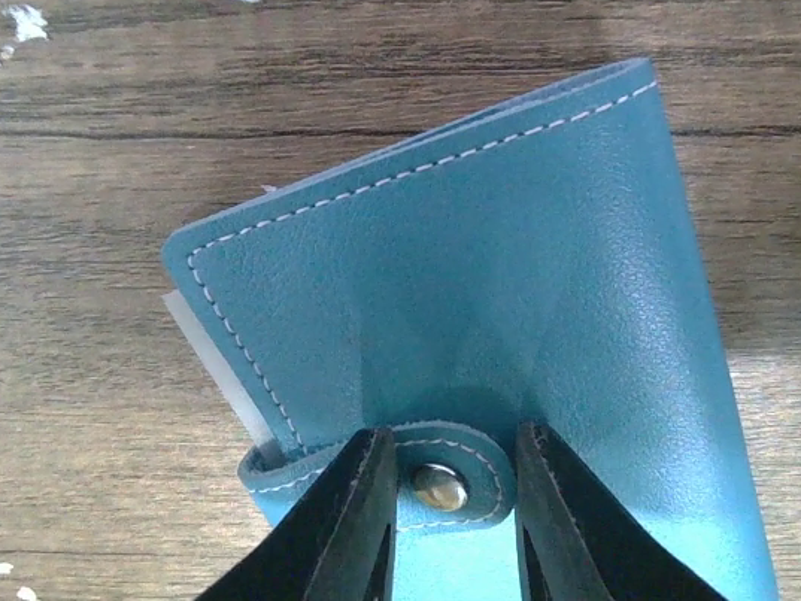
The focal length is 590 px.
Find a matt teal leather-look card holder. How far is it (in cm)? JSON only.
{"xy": [491, 273], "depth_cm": 7.9}
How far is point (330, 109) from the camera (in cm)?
9.1
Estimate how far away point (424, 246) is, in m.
0.08
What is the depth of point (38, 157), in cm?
9.3
